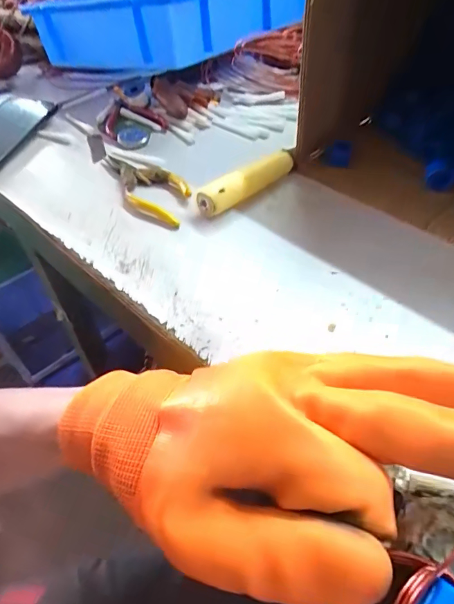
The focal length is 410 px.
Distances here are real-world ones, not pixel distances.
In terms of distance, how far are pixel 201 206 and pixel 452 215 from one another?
24.6 cm

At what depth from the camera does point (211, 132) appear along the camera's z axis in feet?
1.858

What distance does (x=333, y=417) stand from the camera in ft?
0.511

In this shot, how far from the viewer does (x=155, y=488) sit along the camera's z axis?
0.159 meters

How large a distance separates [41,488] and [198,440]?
37.8cm

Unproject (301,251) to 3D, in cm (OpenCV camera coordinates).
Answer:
(6.6, -4.5, 36.4)

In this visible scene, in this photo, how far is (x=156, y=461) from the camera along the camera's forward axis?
165 millimetres

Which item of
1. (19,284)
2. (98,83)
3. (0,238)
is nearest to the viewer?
(98,83)

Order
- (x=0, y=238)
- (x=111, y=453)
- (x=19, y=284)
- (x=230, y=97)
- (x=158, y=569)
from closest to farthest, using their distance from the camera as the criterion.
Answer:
(x=111, y=453)
(x=158, y=569)
(x=230, y=97)
(x=19, y=284)
(x=0, y=238)

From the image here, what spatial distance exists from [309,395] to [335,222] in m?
0.285

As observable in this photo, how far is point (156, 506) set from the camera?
6.16 inches

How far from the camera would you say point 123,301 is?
13.12 inches

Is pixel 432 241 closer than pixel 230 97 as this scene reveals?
Yes

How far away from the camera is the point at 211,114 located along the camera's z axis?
585 millimetres

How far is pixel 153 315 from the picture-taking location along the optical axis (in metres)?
0.317

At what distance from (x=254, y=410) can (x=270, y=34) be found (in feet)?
2.574

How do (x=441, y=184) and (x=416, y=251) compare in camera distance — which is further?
(x=441, y=184)

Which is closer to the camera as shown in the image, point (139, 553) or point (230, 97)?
point (139, 553)

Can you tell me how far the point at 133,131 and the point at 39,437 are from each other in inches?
17.63

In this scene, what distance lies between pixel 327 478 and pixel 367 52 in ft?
1.098

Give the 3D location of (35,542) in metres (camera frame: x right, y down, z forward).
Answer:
(-0.199, 0.250, 0.426)

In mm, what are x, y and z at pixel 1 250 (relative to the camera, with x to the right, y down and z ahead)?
(-878, -200, 1591)

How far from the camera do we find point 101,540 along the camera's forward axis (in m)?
0.435
